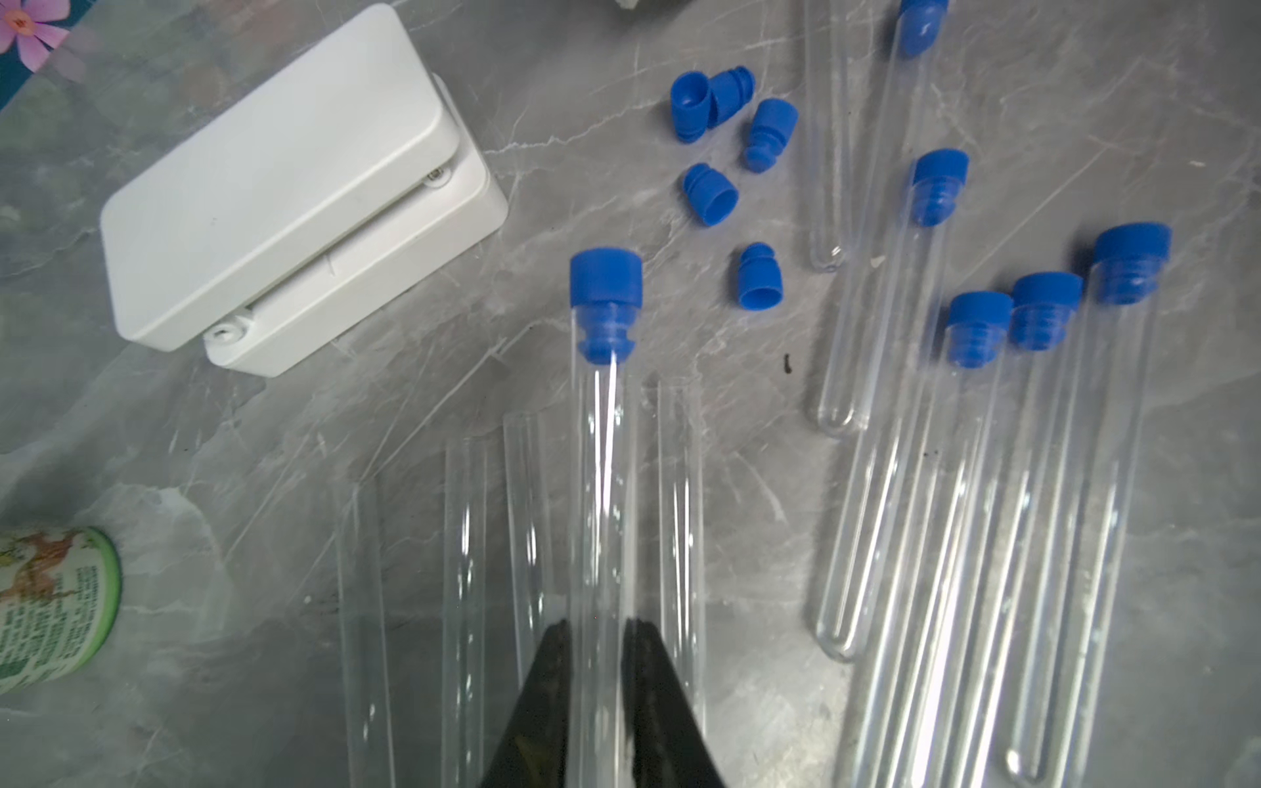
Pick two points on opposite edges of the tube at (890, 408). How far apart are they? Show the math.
True size ≈ 16.2 cm
Opposite edges: (836, 658), (947, 149)
Apparent size = √((947 - 836)² + (658 - 149)²) = 521 px
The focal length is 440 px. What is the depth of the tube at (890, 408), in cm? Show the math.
Depth = focal length · true size / apparent size = 440 · 16.2 / 521 = 13.7 cm
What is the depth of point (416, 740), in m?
0.16
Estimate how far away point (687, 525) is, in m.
0.16
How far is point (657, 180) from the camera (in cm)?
18.4
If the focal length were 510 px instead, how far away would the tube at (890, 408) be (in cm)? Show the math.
Depth = focal length · true size / apparent size = 510 · 16.2 / 521 = 15.9 cm
